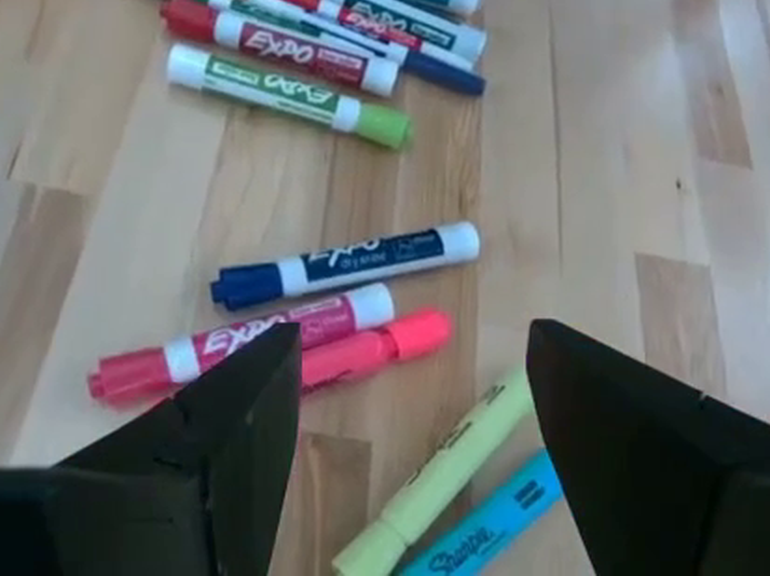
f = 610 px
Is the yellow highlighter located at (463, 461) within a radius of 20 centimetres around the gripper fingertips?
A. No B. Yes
B. Yes

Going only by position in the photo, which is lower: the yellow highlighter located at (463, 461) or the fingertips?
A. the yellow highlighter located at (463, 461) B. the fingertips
A. the yellow highlighter located at (463, 461)

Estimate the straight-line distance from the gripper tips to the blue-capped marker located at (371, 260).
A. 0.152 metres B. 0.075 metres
A. 0.152 metres

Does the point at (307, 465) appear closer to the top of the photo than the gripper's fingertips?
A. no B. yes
A. no

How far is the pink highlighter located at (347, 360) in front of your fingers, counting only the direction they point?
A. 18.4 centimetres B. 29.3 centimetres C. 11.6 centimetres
C. 11.6 centimetres

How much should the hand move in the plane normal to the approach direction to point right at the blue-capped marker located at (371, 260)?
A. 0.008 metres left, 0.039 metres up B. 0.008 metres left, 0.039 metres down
B. 0.008 metres left, 0.039 metres down

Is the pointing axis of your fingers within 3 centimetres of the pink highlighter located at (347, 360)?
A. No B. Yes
A. No

